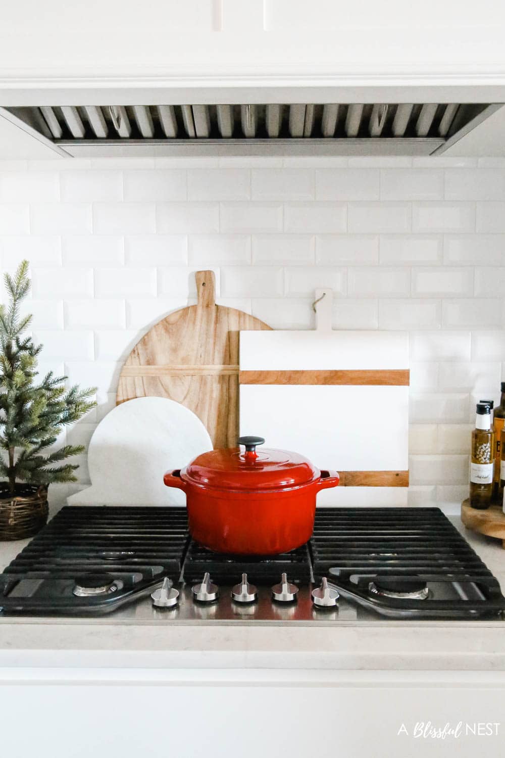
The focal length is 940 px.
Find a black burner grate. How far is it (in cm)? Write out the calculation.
Location: (391, 542)
Edges: (312, 536), (477, 555)
Size in the image = √((477 − 312)² + (555 − 536)²) = 166 px
Actual size ≈ 33.9 cm
Depth = focal length × actual size / size in the image = 940 × 33.9 / 166 = 192.0 cm
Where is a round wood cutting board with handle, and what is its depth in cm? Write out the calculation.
Location: (193, 361)
Edges: (205, 271), (213, 444)
Size in the image = √((213 − 205)² + (444 − 271)²) = 173 px
Actual size ≈ 40.8 cm
Depth = focal length × actual size / size in the image = 940 × 40.8 / 173 = 221.7 cm
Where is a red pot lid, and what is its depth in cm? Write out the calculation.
Location: (249, 468)
Edges: (184, 468), (315, 468)
Size in the image = 315 − 184 = 131 px
Actual size ≈ 25.7 cm
Depth = focal length × actual size / size in the image = 940 × 25.7 / 131 = 184.4 cm
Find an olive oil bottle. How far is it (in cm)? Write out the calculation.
Location: (482, 459)
Edges: (480, 509), (483, 403)
Size in the image = √((483 − 480)² + (509 − 403)²) = 106 px
Actual size ≈ 23.6 cm
Depth = focal length × actual size / size in the image = 940 × 23.6 / 106 = 209.3 cm
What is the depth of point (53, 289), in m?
2.226
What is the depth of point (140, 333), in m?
2.227
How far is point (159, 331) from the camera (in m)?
2.212
